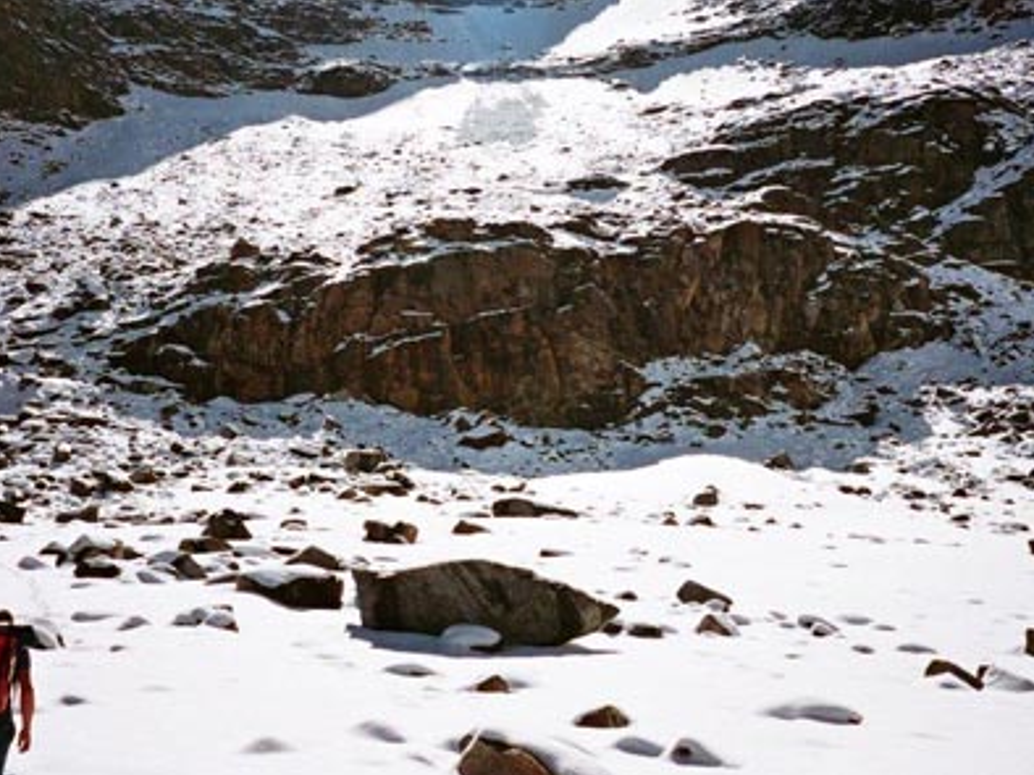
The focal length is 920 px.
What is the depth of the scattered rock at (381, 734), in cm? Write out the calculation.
Edges: (358, 725), (405, 741)
True span: about 27.8 cm
Apparent span = sqrt((405 - 358)^2 + (741 - 725)^2) = 50 px
Distance from the camera = focal length * true span / apparent span = 920 * 27.8 / 50 = 511.5 cm
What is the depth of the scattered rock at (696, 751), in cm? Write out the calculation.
Edges: (668, 756), (724, 761)
True span: about 30.1 cm
Apparent span = sqrt((724 - 668)^2 + (761 - 756)^2) = 56 px
Distance from the camera = focal length * true span / apparent span = 920 * 30.1 / 56 = 494.5 cm
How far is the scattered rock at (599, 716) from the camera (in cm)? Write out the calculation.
Edges: (574, 720), (631, 720)
True span: about 33.8 cm
Apparent span = 631 - 574 = 57 px
Distance from the camera = focal length * true span / apparent span = 920 * 33.8 / 57 = 545.5 cm
